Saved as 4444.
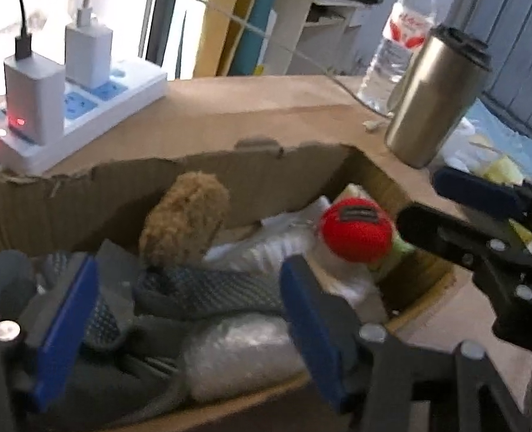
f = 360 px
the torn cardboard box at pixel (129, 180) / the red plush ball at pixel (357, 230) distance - 0.131 metres
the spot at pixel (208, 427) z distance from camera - 0.169 metres
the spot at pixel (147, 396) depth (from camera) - 0.139 metres
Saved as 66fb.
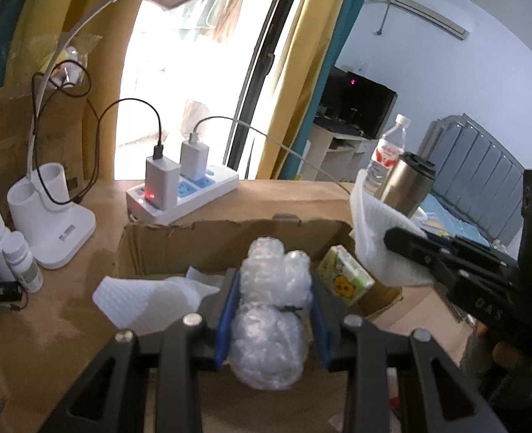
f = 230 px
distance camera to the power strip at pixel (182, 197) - 0.303 metres
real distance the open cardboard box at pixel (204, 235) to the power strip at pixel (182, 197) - 0.113 metres
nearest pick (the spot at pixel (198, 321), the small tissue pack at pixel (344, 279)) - the spot at pixel (198, 321)
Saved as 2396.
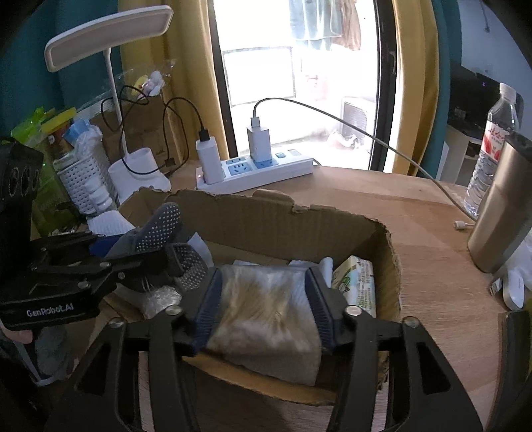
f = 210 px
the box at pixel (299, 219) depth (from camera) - 0.166 metres
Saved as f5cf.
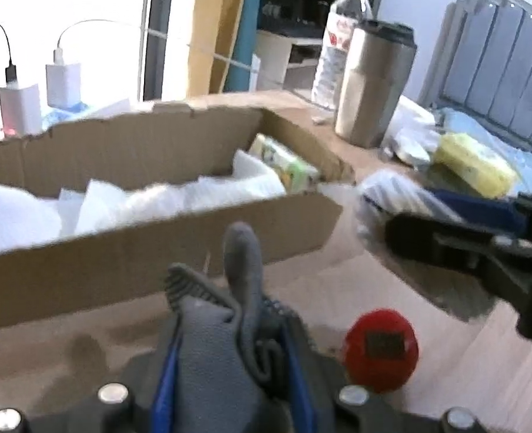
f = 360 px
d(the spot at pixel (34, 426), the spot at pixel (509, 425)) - 0.280 metres
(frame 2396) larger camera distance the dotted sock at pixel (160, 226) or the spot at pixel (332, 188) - the spot at pixel (332, 188)
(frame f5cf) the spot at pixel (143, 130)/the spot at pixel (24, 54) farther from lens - the spot at pixel (24, 54)
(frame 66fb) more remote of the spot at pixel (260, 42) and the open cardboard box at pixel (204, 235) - the spot at pixel (260, 42)
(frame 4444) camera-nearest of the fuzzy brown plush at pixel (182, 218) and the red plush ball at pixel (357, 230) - the fuzzy brown plush
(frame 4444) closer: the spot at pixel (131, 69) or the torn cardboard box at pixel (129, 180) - the torn cardboard box at pixel (129, 180)
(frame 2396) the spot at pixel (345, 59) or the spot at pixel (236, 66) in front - the spot at pixel (345, 59)
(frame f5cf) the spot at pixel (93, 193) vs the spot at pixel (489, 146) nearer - the spot at pixel (93, 193)
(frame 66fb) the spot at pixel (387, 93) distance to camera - 1.465 metres
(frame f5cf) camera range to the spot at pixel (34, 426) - 0.061 metres
